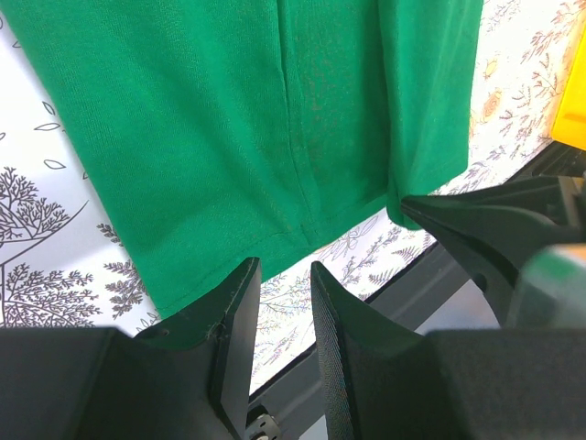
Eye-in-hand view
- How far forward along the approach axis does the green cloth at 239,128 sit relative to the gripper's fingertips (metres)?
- That'd be 0.058 m.
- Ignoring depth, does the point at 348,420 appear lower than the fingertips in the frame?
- Yes.
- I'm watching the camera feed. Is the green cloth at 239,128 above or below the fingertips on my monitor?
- In the image, the green cloth at 239,128 is above the fingertips.
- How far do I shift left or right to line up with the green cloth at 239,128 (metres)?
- It's 0.020 m to the left.
